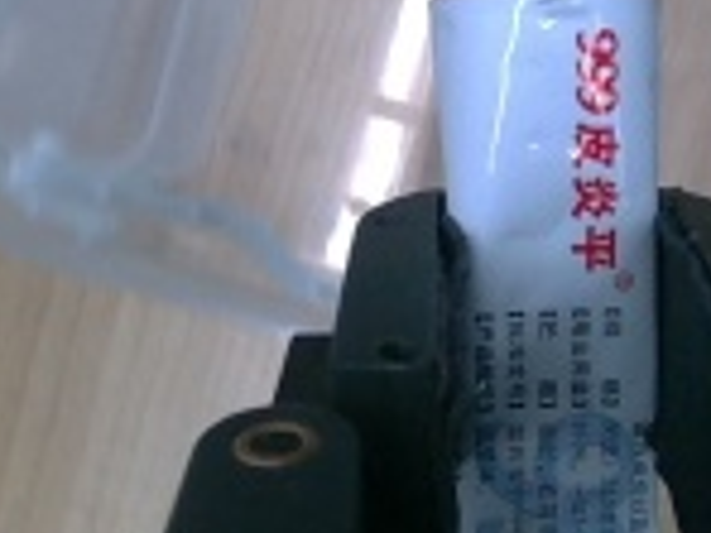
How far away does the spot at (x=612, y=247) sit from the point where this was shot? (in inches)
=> ~3.8 in
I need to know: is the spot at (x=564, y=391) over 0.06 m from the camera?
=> Yes
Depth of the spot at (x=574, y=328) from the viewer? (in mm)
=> ~98 mm
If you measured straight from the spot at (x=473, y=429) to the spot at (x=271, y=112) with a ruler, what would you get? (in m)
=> ~0.210 m
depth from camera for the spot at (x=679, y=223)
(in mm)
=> ~100 mm
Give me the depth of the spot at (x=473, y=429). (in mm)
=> ~101 mm
